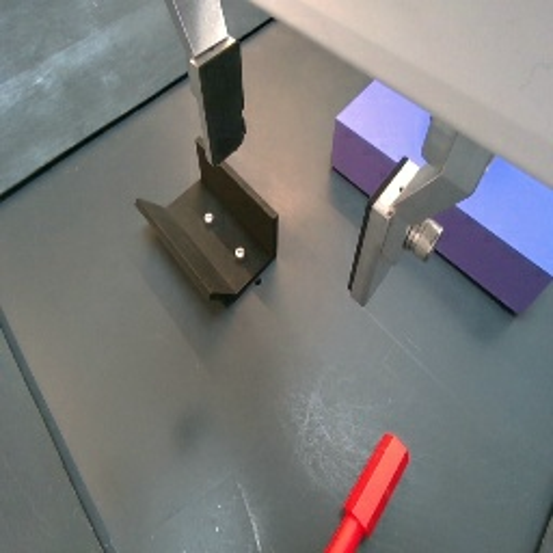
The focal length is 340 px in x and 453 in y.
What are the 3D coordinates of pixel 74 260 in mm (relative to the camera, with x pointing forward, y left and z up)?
(353, 206, 13)

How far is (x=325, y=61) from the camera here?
0.508 metres

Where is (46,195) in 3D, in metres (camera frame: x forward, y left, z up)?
(0.393, 0.263, 0.071)

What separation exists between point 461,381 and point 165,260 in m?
0.296

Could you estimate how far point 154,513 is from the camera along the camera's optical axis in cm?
25.3

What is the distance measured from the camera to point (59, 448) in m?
0.274

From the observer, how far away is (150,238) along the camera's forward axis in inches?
14.36

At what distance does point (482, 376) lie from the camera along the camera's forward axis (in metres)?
0.298

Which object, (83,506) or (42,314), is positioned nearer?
(83,506)

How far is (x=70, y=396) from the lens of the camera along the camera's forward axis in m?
0.291

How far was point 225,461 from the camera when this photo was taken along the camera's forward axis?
0.268 meters

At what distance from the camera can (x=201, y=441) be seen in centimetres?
27.5

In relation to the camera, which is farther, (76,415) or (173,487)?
(76,415)

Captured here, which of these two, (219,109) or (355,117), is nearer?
(219,109)

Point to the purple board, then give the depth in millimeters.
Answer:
(389, 141), 350 millimeters

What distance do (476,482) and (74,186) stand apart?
464mm

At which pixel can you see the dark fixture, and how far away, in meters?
(217, 234), 0.358 meters

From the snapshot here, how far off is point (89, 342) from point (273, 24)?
466mm

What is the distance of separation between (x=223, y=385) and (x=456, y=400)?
0.203 metres
